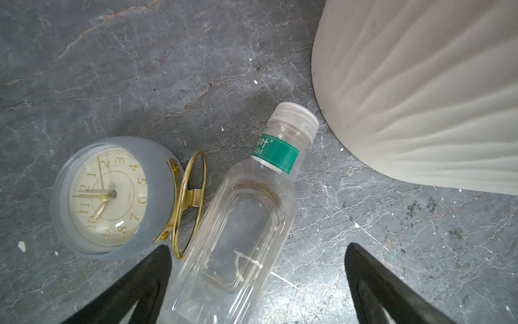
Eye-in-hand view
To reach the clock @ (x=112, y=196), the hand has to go left.
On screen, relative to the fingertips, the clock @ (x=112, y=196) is higher.
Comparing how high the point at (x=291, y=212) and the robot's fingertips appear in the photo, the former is higher.
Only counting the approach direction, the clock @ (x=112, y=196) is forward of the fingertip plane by 4.4 cm.
